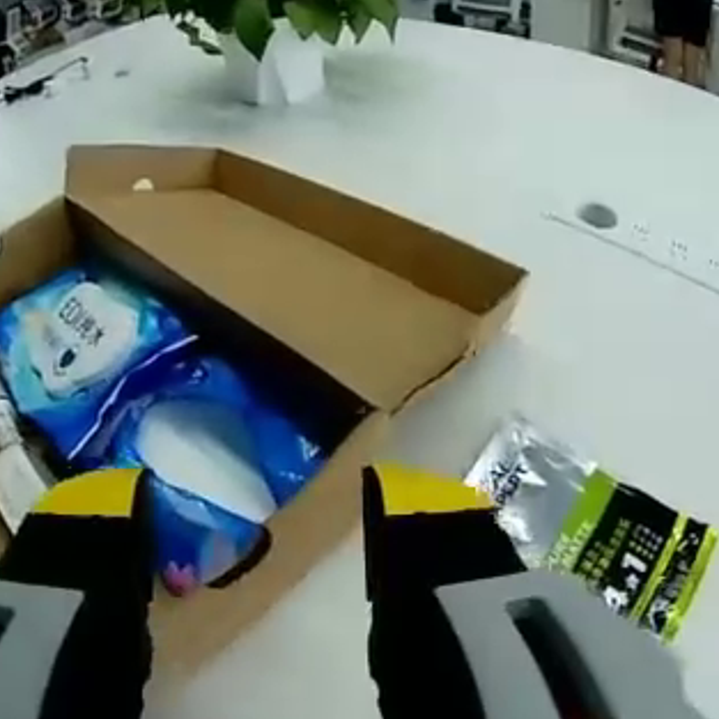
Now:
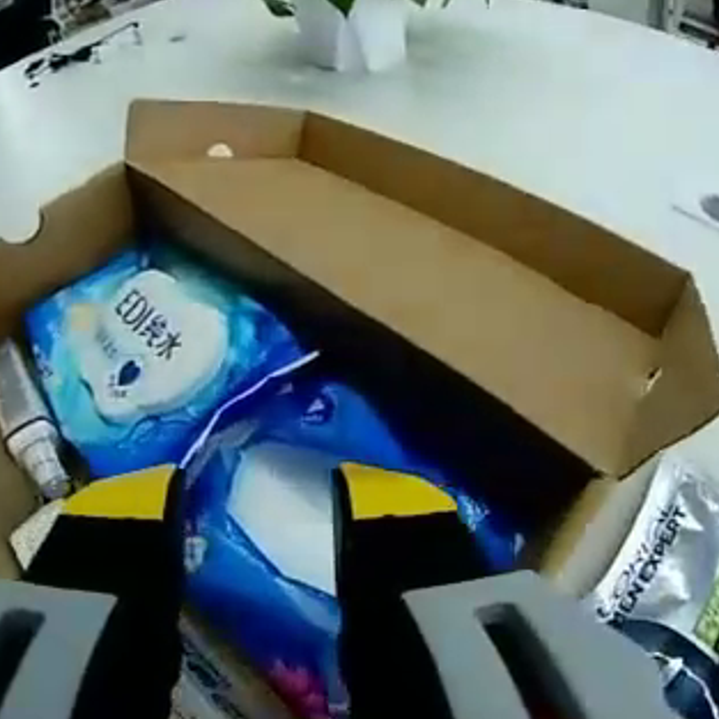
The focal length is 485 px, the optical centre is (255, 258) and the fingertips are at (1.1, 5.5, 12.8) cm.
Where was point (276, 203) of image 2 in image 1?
[181, 228]
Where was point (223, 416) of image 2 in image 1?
[130, 381]
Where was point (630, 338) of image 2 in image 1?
[465, 324]
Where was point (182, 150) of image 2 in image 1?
[112, 185]
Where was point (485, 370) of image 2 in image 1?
[316, 347]
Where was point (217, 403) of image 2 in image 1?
[124, 372]
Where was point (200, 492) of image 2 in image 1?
[116, 437]
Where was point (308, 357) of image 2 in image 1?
[190, 338]
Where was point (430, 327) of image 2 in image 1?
[284, 319]
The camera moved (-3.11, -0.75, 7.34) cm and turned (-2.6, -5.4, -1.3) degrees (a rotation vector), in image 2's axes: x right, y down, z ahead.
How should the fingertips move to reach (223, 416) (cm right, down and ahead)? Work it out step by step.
In image 1: (130, 381)
Lens distortion: small
With the camera's turn undone = (130, 381) rotated by (2.6, 5.4, 1.3) degrees = (176, 353)
Shift in y = 353 − 416 = -63 px
Pixels from centre = 353 − 258 = 95 px
Depth = (focal length × move down − pixels from centre × move ahead) ÷ shift = (485 × (-0.75) − 95 × 7.34) ÷ (-63) = (-363.75 − 697.3) ÷ (-63) = -1061.05 ÷ (-63) = 16.8 cm
Right of the camera ≈ -1.2 cm
Down from the camera ≈ 5.7 cm
From the fingertips = (right, down, depth) − fingertips = (-1.2, 5.7, 16.8) − (1.1, 5.5, 12.8) = (-2.3, 0.2, 4.0) cm
Would the fingertips close on that exact spot? no
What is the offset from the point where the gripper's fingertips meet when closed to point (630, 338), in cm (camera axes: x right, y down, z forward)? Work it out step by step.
In image 1: (465, 324)
Lens distortion: too large to triangulate
Depth ≈ 18.2 cm
Right of the camera ≈ 18.3 cm
Down from the camera ≈ 3.9 cm
From the fingertips = (right, down, depth) − fingertips = (18.3, 3.9, 18.2) − (1.1, 5.5, 12.8) = (17.2, -1.6, 5.4) cm
Would the fingertips close on that exact spot? no
